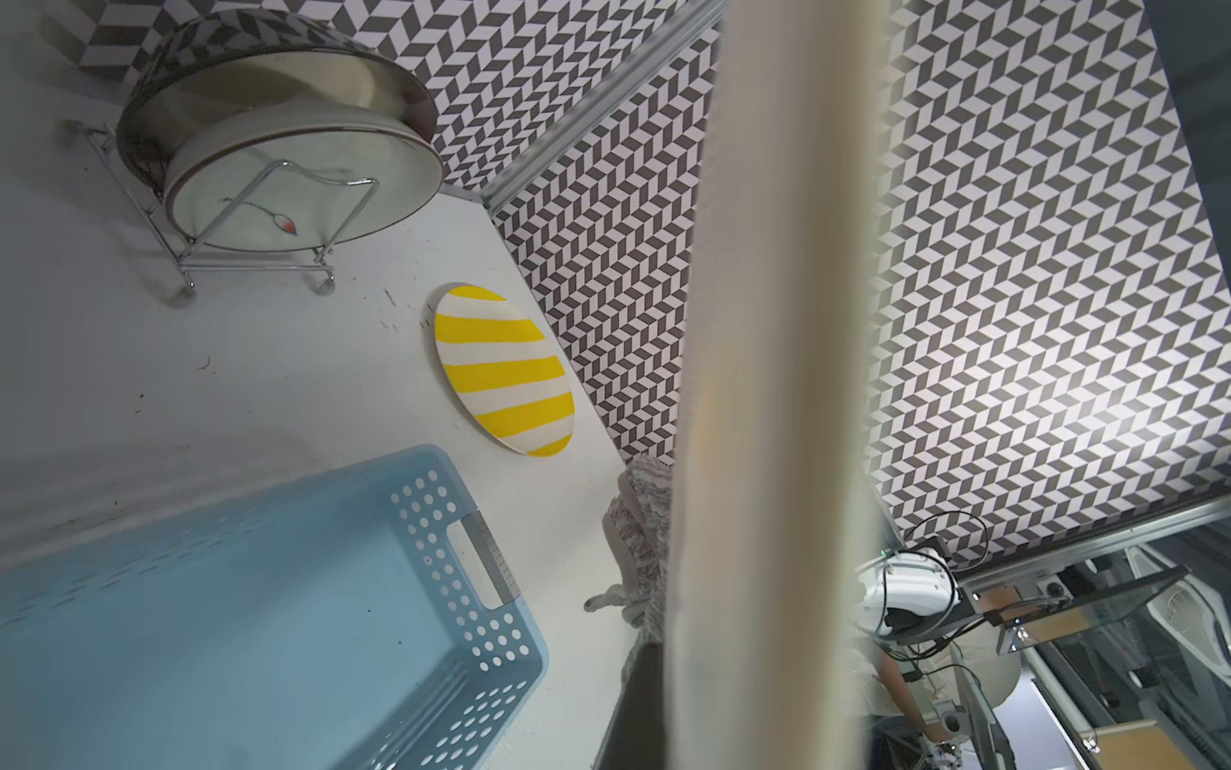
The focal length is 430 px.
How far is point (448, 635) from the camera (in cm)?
39.5
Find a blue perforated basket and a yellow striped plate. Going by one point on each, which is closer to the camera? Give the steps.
Blue perforated basket: pixel (276, 629), depth ≈ 30.1 cm
Yellow striped plate: pixel (502, 364), depth ≈ 64.4 cm
Compare the depths: 30.1 < 64.4
Closer: blue perforated basket
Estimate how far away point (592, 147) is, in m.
0.73
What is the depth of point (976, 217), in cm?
62.9
